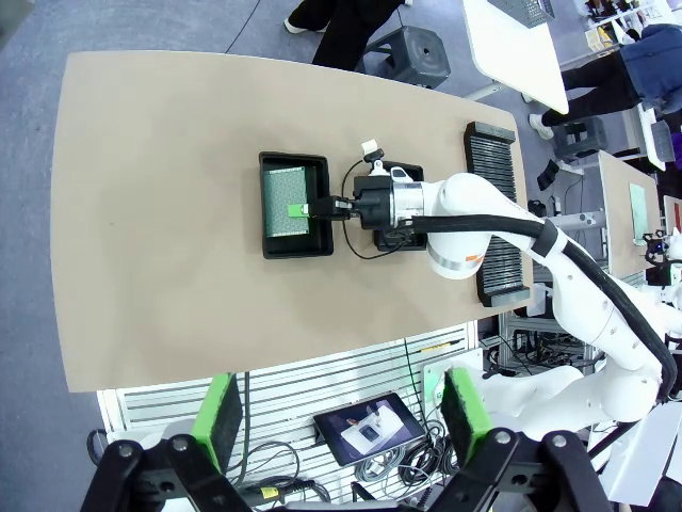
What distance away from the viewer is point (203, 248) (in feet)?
2.067

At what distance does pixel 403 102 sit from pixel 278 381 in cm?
70.7

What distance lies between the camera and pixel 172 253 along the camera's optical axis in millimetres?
603

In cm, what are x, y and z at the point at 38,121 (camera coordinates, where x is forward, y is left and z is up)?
(110.0, 118.3, 54.9)

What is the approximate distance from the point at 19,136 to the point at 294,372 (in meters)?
1.381

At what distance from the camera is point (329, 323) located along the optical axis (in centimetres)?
74.6

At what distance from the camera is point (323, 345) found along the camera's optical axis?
0.738 metres

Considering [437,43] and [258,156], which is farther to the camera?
[437,43]

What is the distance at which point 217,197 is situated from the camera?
0.643 m

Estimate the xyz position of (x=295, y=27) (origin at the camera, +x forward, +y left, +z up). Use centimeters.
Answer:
(155.8, 21.0, 108.9)

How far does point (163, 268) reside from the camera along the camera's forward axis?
59.5cm

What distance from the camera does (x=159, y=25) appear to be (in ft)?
4.338

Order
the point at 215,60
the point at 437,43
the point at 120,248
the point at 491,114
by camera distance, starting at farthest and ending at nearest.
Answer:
the point at 437,43, the point at 491,114, the point at 215,60, the point at 120,248

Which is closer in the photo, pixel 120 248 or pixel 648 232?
pixel 120 248

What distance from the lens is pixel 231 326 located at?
0.650 meters

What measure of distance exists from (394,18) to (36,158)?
6.627 feet

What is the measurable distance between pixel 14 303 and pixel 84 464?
0.702 meters

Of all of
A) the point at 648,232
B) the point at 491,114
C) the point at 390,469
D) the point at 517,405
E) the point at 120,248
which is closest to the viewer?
the point at 120,248

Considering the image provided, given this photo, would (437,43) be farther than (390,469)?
Yes

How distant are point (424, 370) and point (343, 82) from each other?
2.541 feet

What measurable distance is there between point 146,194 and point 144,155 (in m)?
0.069

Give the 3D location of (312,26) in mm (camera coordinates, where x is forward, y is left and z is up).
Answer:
(1527, 128, 1070)

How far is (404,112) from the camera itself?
2.795 ft
